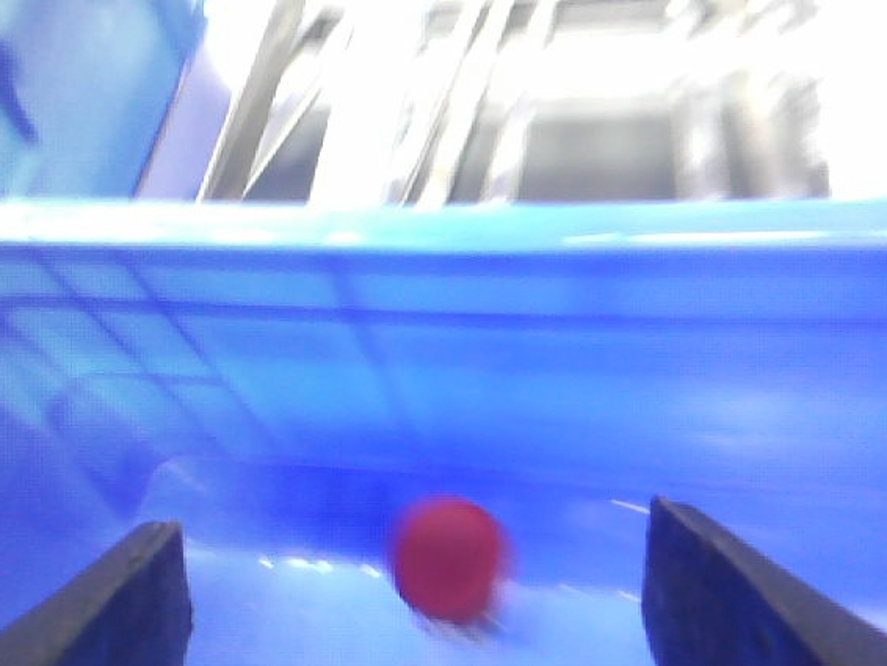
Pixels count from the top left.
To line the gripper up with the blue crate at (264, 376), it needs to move 56 millimetres left.
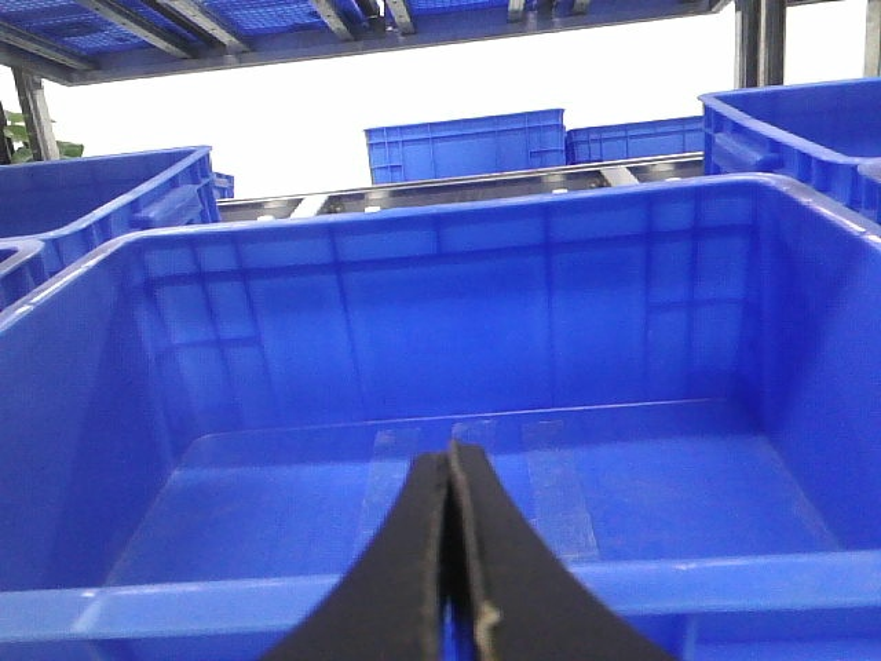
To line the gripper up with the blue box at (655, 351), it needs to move 145 millimetres right.
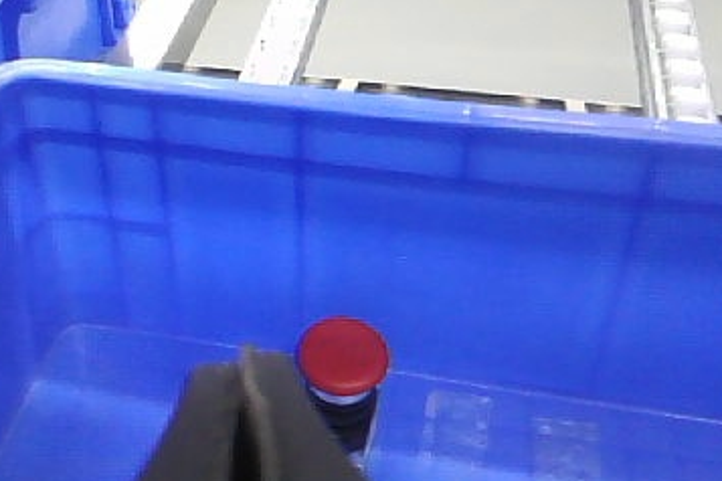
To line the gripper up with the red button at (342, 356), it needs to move 46 millimetres right.
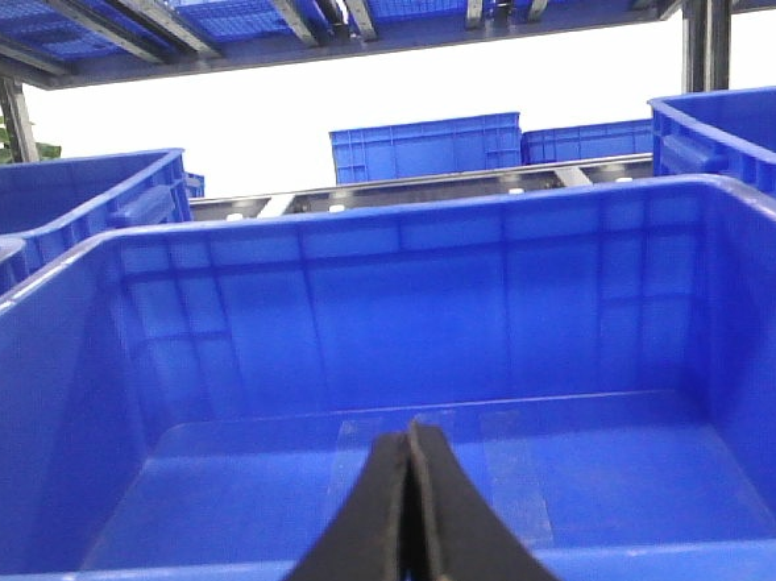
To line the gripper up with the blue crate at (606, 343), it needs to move 146 millimetres right.
